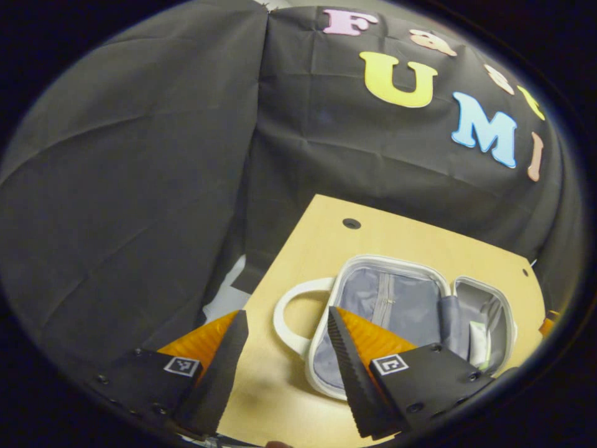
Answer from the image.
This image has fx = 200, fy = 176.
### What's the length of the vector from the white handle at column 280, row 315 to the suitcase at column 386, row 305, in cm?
I get 18.7cm.

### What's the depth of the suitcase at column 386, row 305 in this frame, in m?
Around 0.303m.

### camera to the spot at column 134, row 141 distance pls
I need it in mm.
405mm.

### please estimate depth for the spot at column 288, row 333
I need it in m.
That's 0.249m.

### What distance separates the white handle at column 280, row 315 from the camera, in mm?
It's 278mm away.

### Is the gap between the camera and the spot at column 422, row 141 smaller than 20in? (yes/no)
No

